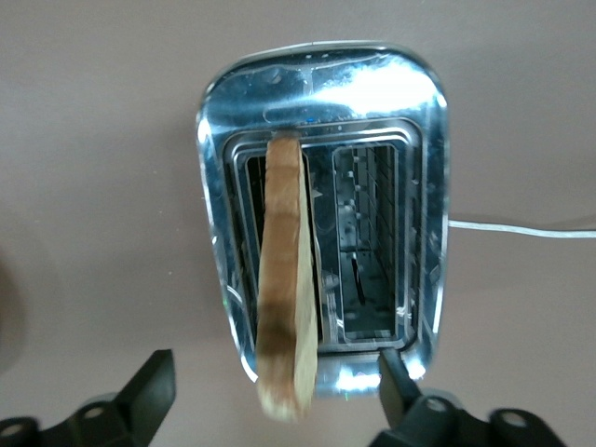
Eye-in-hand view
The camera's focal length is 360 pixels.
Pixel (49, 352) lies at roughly five hundred twelve millimetres from the camera.
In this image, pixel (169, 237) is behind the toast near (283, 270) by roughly two hundred sixty millimetres.
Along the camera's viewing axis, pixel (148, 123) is three hundred ninety millimetres out.
